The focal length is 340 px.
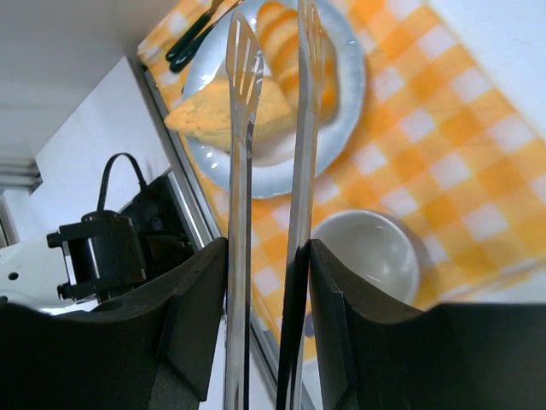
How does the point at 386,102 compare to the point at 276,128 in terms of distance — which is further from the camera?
the point at 276,128

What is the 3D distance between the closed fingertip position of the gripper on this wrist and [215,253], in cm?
3.1

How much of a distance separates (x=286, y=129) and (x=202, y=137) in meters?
0.086

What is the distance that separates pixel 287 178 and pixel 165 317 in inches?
10.25

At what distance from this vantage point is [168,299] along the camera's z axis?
81 millimetres

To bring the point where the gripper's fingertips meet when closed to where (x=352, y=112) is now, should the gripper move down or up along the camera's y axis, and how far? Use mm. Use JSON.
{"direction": "up", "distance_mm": 99}

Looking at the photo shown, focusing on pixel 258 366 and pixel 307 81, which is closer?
pixel 307 81

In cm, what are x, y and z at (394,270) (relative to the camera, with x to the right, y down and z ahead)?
(9.7, 5.7, 28.3)

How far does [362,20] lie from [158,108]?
0.290m

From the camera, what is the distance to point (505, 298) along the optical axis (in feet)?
0.896

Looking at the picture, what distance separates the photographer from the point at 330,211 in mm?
336

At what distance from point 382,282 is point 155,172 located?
321mm

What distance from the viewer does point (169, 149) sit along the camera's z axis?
1.454 ft

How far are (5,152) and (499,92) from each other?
686mm

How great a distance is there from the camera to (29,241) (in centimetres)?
28.1

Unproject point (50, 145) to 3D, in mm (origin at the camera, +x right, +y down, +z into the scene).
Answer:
(-388, -96, 558)

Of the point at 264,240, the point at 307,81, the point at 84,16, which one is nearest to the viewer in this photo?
the point at 307,81

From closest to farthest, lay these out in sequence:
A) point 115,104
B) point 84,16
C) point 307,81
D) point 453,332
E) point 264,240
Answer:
point 453,332, point 307,81, point 264,240, point 84,16, point 115,104

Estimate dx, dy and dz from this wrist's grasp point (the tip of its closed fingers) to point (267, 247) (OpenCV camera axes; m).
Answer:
(-0.008, 0.029, 0.210)

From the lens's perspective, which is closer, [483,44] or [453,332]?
[453,332]

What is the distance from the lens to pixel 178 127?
1.123 feet

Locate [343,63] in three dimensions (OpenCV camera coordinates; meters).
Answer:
(0.058, -0.127, 0.306)

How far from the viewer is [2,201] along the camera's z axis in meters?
0.624

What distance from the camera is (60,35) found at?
16.22 inches

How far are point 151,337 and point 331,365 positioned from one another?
1.72 inches

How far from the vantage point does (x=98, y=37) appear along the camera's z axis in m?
0.435

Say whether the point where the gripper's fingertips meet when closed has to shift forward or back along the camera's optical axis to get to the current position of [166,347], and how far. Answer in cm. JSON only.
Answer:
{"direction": "back", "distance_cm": 7.8}
